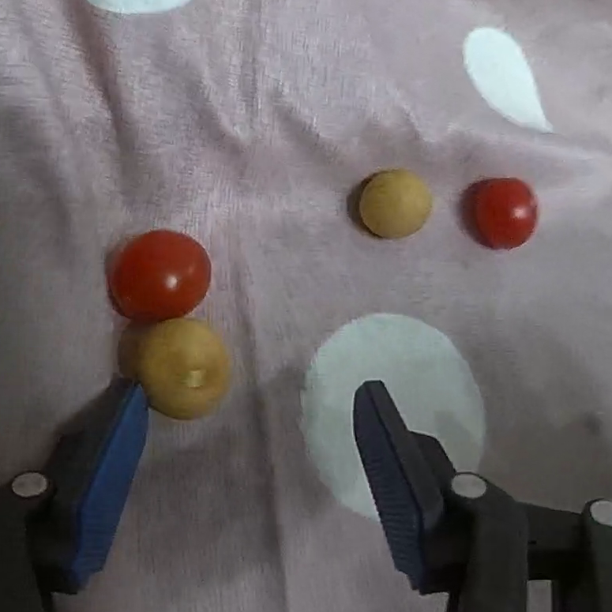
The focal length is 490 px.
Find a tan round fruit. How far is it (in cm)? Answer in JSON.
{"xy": [182, 358], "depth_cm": 11.9}
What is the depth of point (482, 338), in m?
0.166
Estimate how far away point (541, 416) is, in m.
0.154
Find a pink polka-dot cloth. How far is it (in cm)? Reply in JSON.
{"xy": [257, 31], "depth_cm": 14.3}
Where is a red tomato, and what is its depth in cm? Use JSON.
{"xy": [160, 275], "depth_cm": 12.9}
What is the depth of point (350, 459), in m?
0.136
